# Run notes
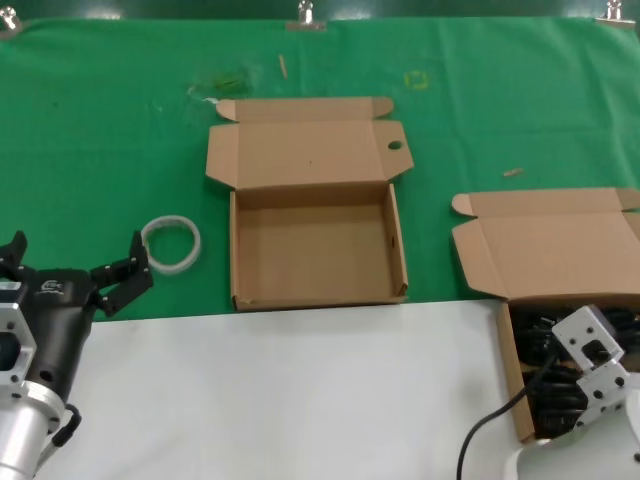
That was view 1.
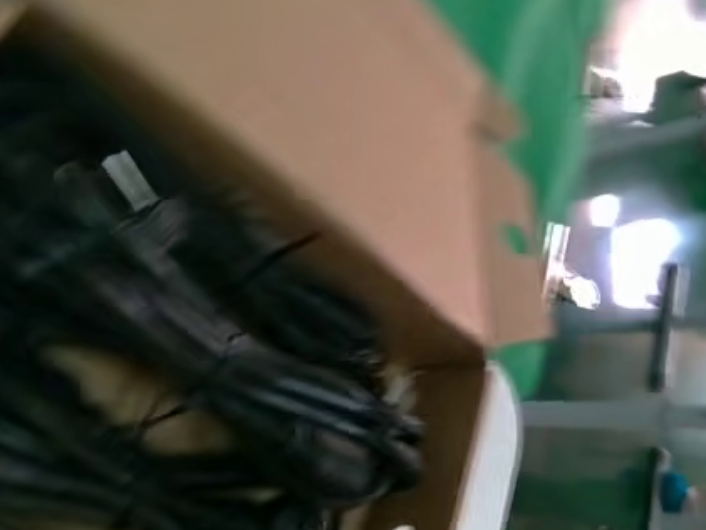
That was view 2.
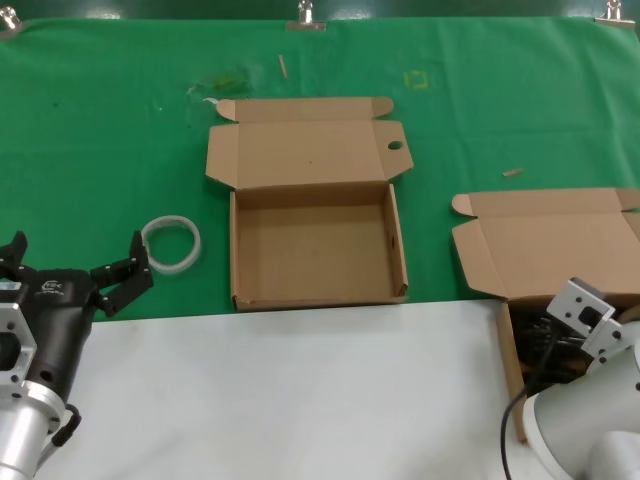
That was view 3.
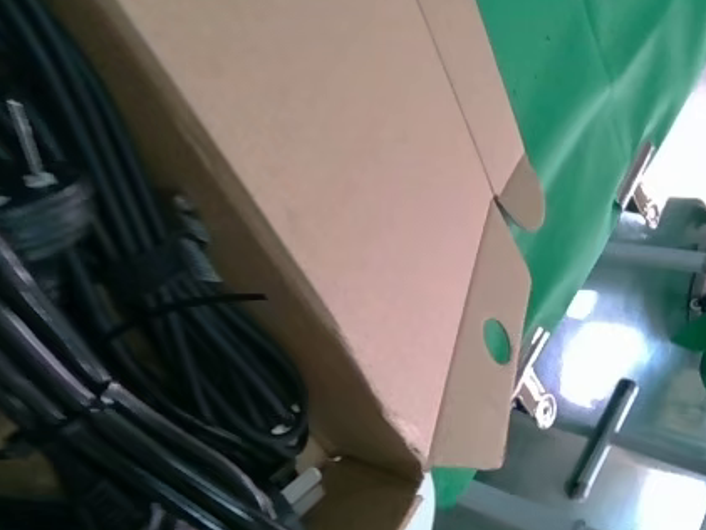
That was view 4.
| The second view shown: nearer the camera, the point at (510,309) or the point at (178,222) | The point at (178,222) |
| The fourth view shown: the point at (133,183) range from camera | 18.4 centimetres |
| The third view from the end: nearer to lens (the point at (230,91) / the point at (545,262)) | The point at (230,91) |
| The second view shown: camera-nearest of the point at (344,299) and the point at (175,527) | The point at (175,527) |
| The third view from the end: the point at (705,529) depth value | 191.2 centimetres |
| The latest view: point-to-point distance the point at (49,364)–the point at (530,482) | 220.5 centimetres |
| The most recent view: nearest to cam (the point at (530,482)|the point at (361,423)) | The point at (361,423) |
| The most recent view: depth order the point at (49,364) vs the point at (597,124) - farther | The point at (597,124) |
